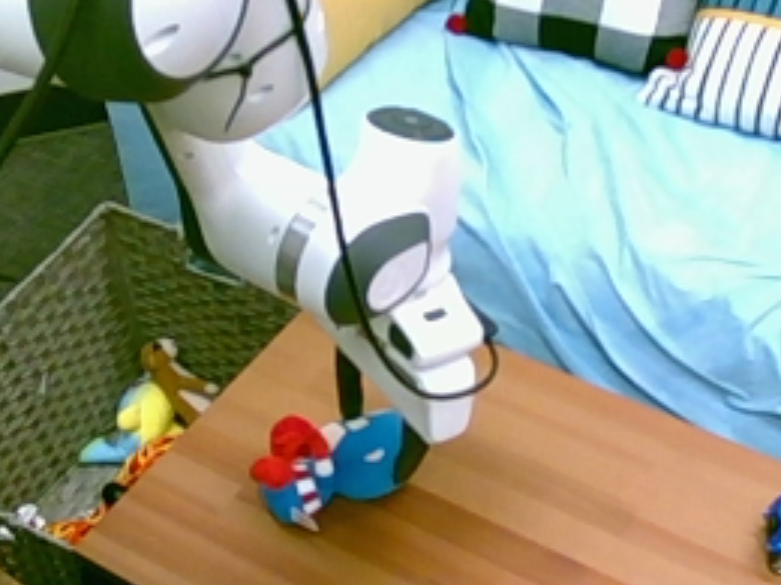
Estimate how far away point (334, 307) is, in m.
0.845
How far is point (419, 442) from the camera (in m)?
1.056
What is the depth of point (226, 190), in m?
0.859
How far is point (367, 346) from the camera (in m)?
1.038
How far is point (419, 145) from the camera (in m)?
0.862
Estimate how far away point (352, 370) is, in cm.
109.8
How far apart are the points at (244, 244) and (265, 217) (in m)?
0.026
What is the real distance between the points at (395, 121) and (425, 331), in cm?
16.7
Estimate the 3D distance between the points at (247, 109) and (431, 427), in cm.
41.0
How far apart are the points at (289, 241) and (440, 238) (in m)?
0.132
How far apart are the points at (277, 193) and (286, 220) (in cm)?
2.5
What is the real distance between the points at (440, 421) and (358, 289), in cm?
17.9
